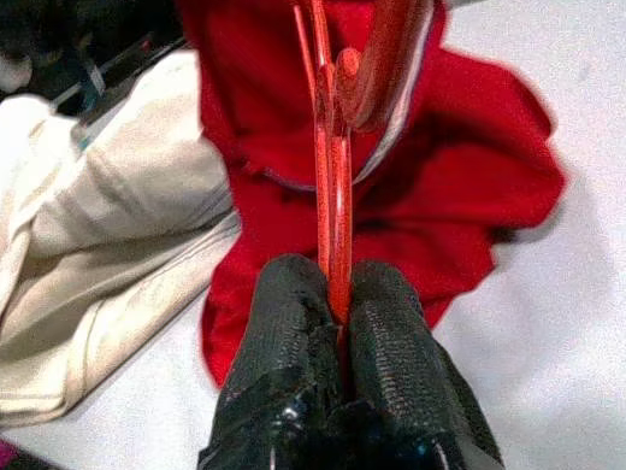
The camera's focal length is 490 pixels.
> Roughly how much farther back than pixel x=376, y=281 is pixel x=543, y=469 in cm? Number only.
11.8
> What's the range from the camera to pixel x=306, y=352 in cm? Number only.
6.4
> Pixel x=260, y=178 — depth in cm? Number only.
31.3
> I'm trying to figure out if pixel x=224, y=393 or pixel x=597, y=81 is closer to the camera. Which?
pixel x=224, y=393
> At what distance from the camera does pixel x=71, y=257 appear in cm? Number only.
44.9
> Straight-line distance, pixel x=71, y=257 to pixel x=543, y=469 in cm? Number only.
41.3
